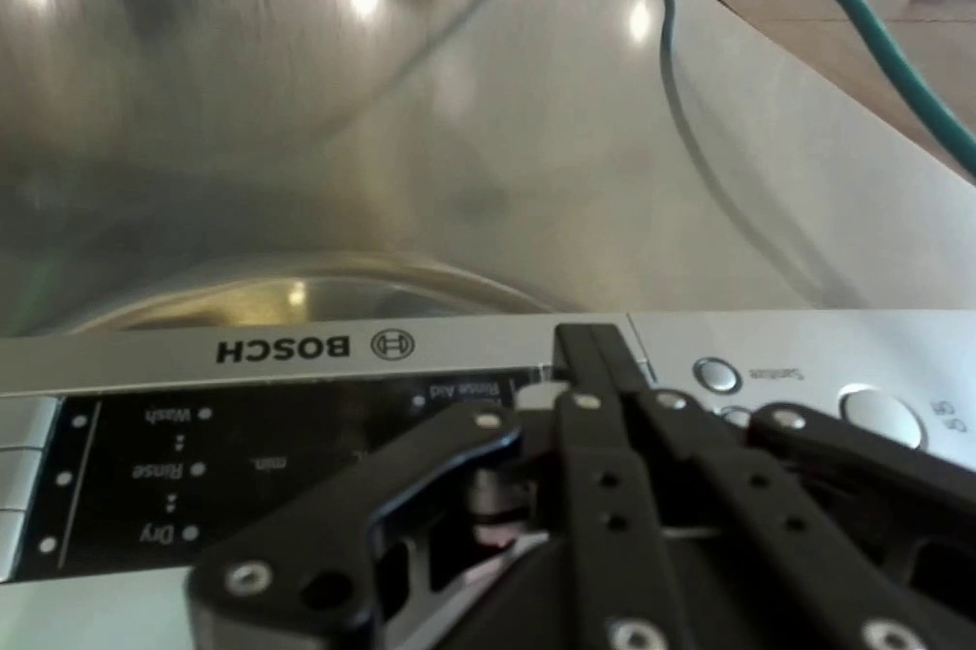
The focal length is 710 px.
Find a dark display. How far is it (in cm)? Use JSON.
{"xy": [275, 467], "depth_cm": 16.6}
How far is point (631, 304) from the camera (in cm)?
24.4
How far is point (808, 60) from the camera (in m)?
0.452
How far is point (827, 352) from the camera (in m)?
0.208
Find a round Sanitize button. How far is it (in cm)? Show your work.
Location: (716, 375)
Endpoints: (695, 362), (739, 388)
Apparent size = √((739 - 695)² + (388 - 362)²) = 51 px
True size ≈ 1.3 cm
Distance = focal length · true size / apparent size = 710 · 1.3 / 51 = 18.1 cm
